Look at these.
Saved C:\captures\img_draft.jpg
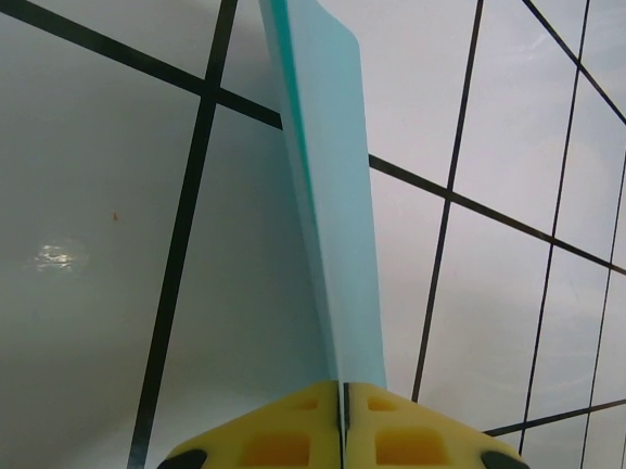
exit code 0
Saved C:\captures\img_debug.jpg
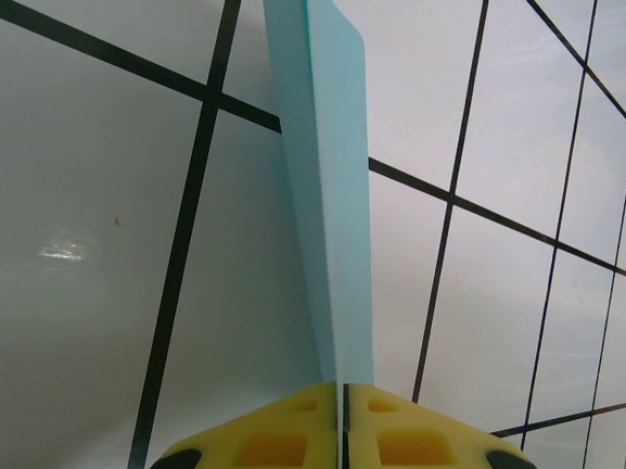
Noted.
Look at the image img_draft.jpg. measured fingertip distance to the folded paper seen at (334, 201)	0.059m
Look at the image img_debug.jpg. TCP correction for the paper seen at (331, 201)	0.004m to the left / 0.028m up
